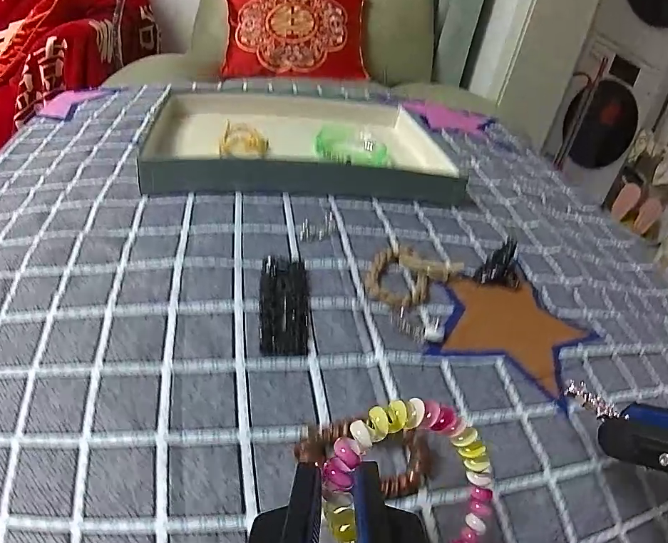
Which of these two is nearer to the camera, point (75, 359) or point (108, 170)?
point (75, 359)

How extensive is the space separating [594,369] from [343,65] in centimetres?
111.3

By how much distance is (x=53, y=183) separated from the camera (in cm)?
34.7

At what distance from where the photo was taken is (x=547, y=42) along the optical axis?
1.212 m

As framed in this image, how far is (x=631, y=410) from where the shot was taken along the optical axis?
0.172 m

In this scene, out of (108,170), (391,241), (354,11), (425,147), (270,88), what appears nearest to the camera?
(391,241)

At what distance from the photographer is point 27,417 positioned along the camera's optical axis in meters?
0.173

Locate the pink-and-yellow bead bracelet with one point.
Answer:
[409,467]

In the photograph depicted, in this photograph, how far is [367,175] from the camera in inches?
14.71

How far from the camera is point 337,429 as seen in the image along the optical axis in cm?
19.2

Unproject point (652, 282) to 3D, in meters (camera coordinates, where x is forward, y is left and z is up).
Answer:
(0.409, -0.361, 0.007)

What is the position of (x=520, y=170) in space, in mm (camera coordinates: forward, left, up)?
(565, -254, 150)

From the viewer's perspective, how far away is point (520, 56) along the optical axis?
1.239 m

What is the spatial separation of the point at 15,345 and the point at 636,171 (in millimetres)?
2577

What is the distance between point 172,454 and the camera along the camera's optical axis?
176 mm

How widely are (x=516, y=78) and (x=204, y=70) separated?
3.172ft

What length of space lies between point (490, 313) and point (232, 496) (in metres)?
0.212

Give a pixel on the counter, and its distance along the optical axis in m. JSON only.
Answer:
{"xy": [49, 374], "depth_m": 0.196}
